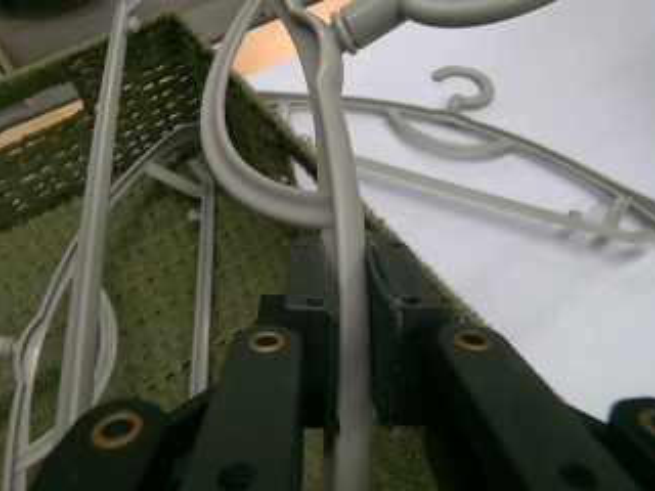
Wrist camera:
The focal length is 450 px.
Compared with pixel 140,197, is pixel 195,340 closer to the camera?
Yes
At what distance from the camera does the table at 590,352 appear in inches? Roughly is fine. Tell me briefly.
I'd say 12 inches.
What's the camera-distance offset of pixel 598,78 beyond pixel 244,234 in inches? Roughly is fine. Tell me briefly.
Close to 6 inches.
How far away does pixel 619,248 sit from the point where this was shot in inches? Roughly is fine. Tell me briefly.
Roughly 14 inches from the viewpoint.
